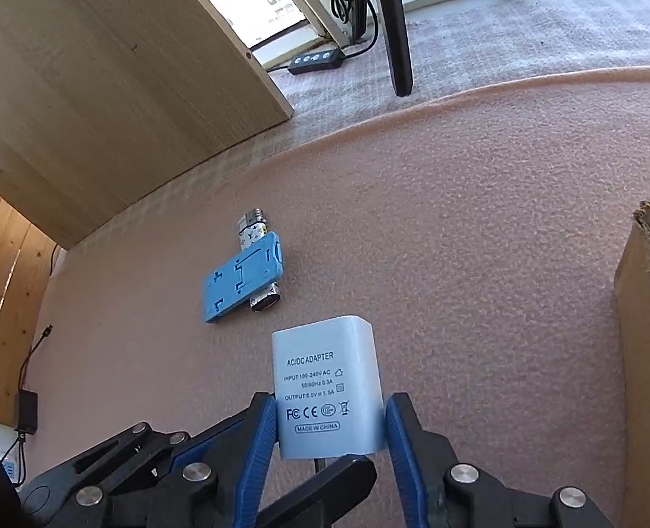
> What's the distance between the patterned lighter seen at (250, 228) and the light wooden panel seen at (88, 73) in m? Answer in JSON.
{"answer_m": 0.266}
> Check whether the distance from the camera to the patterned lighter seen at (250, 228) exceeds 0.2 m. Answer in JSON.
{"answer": true}
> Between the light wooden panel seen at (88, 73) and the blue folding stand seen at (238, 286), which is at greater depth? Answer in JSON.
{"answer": "light wooden panel"}
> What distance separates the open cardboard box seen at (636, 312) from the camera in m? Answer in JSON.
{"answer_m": 0.096}
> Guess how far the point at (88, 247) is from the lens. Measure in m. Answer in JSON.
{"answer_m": 0.520}
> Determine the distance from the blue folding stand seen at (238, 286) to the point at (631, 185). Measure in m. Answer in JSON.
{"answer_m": 0.252}
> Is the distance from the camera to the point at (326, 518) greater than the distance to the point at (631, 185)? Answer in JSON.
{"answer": false}
